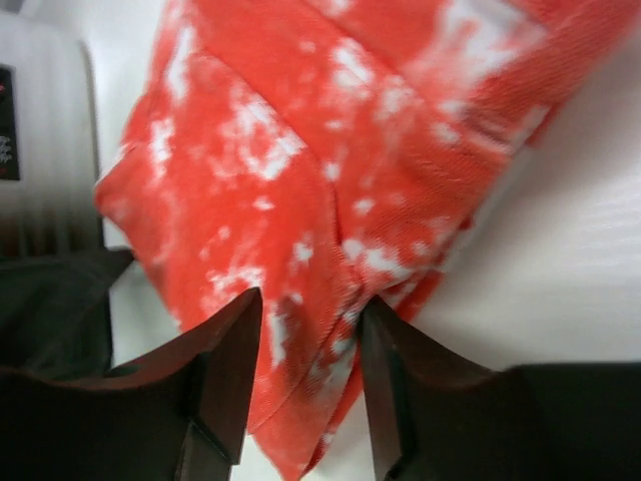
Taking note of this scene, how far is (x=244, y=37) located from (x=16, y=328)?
0.548ft

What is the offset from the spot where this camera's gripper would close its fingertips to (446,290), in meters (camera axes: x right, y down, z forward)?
(0.055, 0.000, 0.011)

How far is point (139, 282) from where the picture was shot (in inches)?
13.74

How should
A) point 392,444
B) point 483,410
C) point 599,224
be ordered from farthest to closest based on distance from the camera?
1. point 599,224
2. point 392,444
3. point 483,410

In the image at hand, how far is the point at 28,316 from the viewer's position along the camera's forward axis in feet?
0.604

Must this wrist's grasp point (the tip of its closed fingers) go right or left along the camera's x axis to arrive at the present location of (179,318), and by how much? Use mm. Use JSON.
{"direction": "left", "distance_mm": 70}

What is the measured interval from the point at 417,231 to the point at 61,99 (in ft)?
1.223

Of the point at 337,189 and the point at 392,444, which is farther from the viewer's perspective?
the point at 337,189

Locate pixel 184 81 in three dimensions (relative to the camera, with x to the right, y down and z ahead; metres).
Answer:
(-0.068, -0.080, 0.194)

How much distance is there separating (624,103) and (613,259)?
0.155ft

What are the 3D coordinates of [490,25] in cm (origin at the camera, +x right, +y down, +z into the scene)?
(4.2, -5.4, 9.7)

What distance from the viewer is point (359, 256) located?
0.410 feet

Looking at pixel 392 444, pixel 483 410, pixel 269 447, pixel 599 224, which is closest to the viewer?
pixel 483 410

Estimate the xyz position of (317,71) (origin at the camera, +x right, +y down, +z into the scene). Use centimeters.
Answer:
(-0.2, -6.0, 13.8)

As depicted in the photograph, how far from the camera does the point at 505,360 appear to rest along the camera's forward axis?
5.74 inches

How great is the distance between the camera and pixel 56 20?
1.483ft

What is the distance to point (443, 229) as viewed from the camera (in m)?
0.113

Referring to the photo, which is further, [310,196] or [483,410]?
[310,196]

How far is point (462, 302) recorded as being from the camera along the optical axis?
0.511 feet

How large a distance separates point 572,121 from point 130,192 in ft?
0.735

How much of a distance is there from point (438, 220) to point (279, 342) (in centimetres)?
8.0

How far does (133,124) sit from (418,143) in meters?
0.195

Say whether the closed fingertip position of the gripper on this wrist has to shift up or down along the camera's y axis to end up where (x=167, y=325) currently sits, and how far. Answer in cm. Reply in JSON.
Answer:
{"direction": "down", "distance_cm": 4.7}

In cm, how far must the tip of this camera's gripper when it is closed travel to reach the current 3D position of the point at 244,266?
3.9

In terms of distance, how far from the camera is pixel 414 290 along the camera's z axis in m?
0.140

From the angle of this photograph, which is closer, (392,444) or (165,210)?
(392,444)

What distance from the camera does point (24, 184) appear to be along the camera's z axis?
32.4cm
